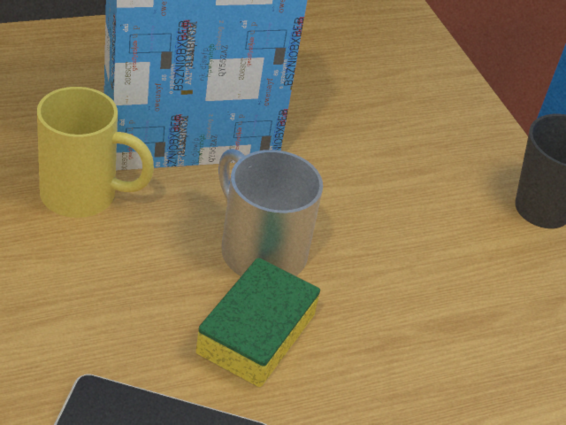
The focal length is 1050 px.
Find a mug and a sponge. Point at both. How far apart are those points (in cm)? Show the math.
Mug: at (263, 225), depth: about 87.0 cm
Sponge: at (257, 321), depth: about 84.2 cm
Difference across the image: about 7.7 cm
Depth difference = 87.0 - 84.2 = 2.8 cm
Straight-line distance = sqrt(difference across the image^2 + depth difference^2) = sqrt(7.7^2 + 2.8^2) = 8.2 cm
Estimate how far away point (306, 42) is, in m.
1.19
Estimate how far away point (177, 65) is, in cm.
92.6
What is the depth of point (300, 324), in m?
0.86
